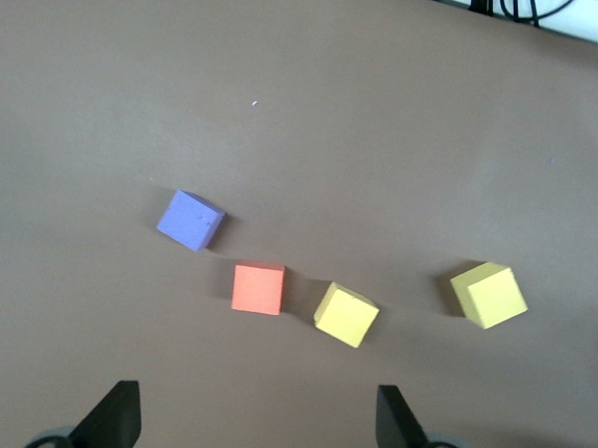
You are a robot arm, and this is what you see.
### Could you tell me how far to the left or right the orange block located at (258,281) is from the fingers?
Should be 2.4 centimetres left.

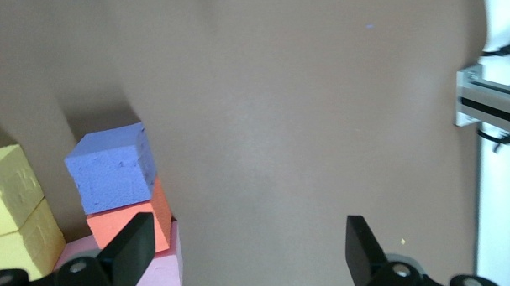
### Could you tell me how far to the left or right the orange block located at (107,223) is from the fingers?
Should be 14.4 centimetres left.

